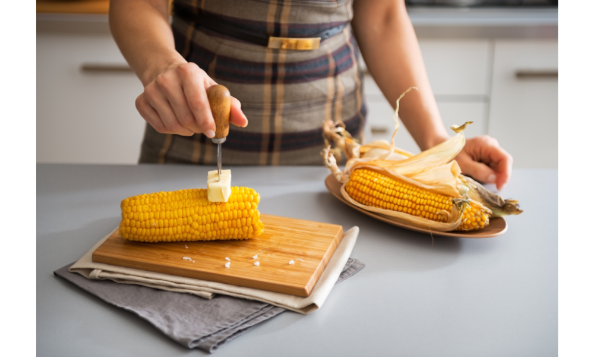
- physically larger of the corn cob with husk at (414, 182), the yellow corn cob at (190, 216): The corn cob with husk.
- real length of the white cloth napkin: 317 millimeters.
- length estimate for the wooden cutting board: 302 millimeters.
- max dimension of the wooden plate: 240 millimeters.
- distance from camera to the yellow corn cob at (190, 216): 875 millimeters.
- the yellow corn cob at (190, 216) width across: 65 millimeters.
